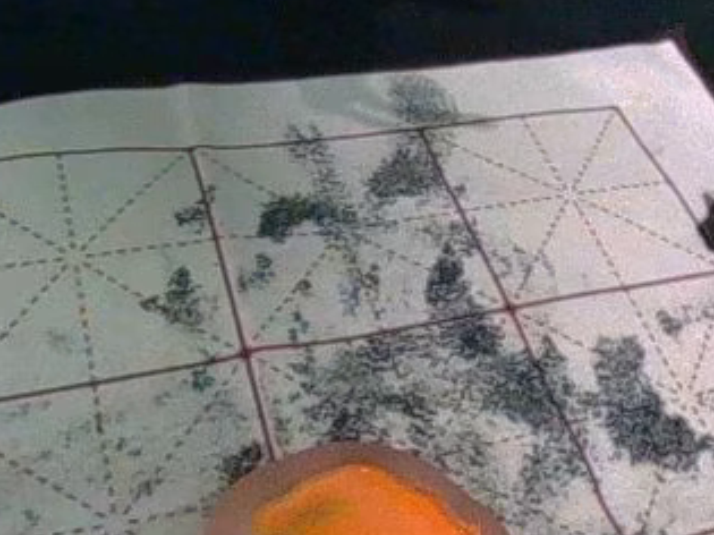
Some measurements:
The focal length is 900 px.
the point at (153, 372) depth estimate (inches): 11.4
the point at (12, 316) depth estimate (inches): 11.7
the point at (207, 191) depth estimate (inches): 13.5
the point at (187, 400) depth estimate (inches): 11.2
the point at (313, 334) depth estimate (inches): 12.1
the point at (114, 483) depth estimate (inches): 10.4
